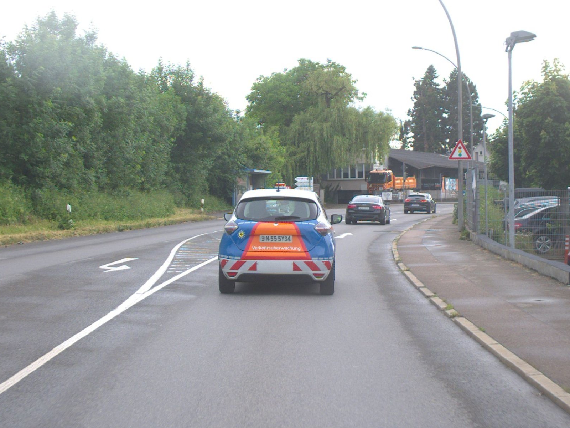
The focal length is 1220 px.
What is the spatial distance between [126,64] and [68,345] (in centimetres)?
4948

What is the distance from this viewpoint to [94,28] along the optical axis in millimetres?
58979

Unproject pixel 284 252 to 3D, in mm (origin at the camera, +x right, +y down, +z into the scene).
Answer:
(-13, 527, 16880)

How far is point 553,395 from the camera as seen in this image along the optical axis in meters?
9.01

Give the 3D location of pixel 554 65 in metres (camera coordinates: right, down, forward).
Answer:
(7.79, -4.27, 35.34)

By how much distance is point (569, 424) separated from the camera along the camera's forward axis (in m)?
8.19

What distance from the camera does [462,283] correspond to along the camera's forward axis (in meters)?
19.6

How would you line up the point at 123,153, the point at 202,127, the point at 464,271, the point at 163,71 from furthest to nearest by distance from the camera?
1. the point at 202,127
2. the point at 163,71
3. the point at 123,153
4. the point at 464,271

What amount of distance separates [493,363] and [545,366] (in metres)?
0.77

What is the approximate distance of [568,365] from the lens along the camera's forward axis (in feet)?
33.9

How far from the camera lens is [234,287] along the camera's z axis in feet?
55.8

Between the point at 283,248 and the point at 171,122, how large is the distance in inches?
2019

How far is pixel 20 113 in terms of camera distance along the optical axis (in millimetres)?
42961

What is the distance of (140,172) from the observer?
186ft

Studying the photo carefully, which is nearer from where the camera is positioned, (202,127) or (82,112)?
(82,112)

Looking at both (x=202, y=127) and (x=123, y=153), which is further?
(x=202, y=127)

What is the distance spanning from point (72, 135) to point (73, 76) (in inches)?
105

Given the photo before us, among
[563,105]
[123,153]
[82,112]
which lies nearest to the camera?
[563,105]

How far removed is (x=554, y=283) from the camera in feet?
62.7

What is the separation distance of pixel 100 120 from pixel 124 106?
5.72 metres

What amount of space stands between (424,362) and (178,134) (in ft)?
196

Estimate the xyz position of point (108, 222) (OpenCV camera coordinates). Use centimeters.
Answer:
(-674, 31, 4663)
